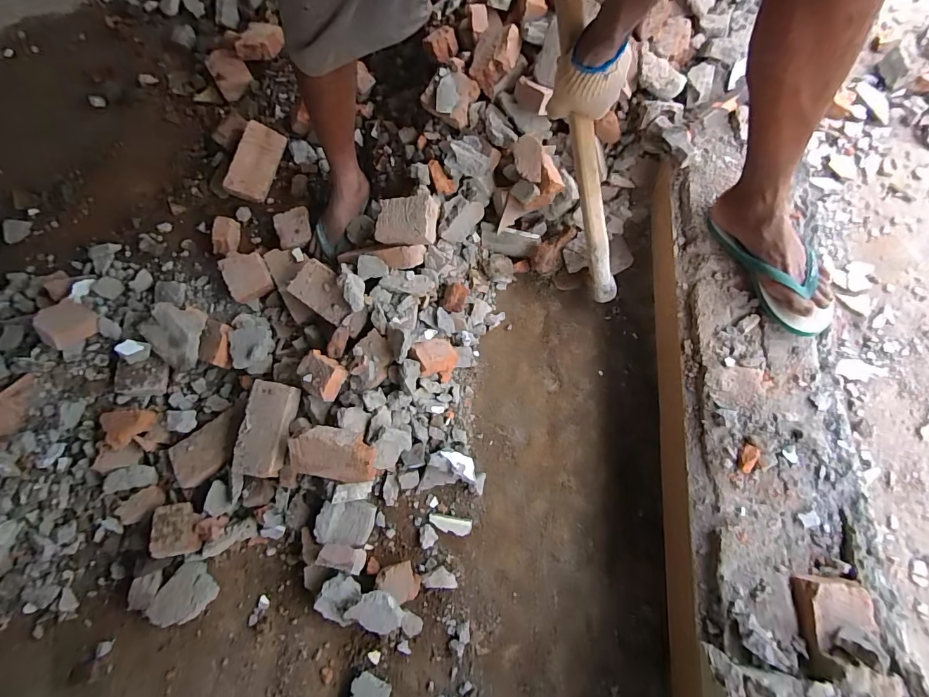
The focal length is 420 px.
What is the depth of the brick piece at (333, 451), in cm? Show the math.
Edges: (287, 444), (374, 462)
Real size ≈ 16.8 cm
Apparent size = √((374 - 287)² + (462 - 444)²) = 89 px
Distance = focal length × real size / apparent size = 420 × 16.8 / 89 = 79.3 cm
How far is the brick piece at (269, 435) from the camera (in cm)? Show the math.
Edges: (278, 382), (253, 477)
Real size ≈ 19.5 cm
Apparent size = √((278 - 253)² + (477 - 382)²) = 98 px
Distance = focal length × real size / apparent size = 420 × 19.5 / 98 = 83.6 cm
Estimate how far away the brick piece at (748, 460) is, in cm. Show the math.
Edges: (749, 443), (749, 473)
Real size ≈ 4.7 cm
Apparent size = 473 - 443 = 30 px
Distance = focal length × real size / apparent size = 420 × 4.7 / 30 = 65.8 cm
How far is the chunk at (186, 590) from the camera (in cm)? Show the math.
Edges: (207, 564), (150, 623)
Real size ≈ 15.6 cm
Apparent size = √((207 - 150)² + (623 - 564)²) = 82 px
Distance = focal length × real size / apparent size = 420 × 15.6 / 82 = 79.9 cm
